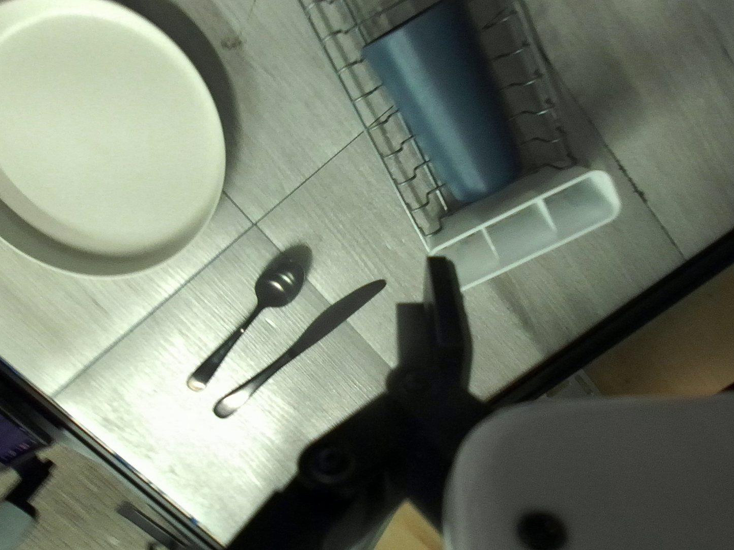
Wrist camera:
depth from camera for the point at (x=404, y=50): Roughly 15.7 in.
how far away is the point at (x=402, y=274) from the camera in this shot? I'd say 21.9 in.
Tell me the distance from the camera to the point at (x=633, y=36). 18.8 in, roughly.
